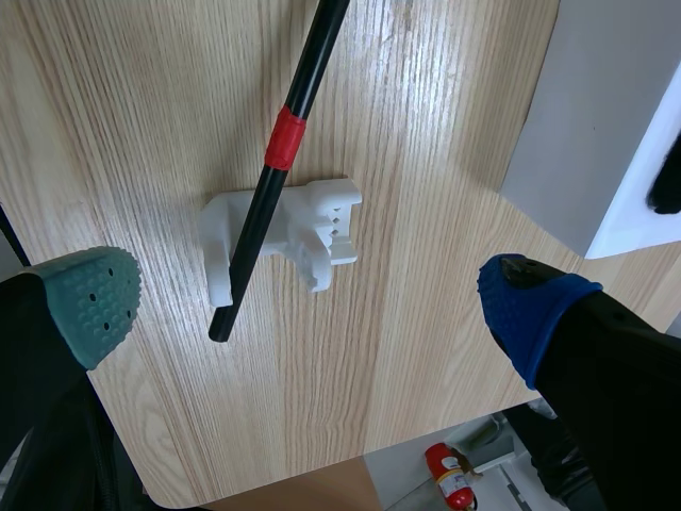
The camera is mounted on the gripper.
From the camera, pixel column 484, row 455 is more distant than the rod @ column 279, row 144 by 2.078 meters.
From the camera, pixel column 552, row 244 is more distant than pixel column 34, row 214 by 0.140 meters.
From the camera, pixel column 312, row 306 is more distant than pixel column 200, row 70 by 0.108 meters.
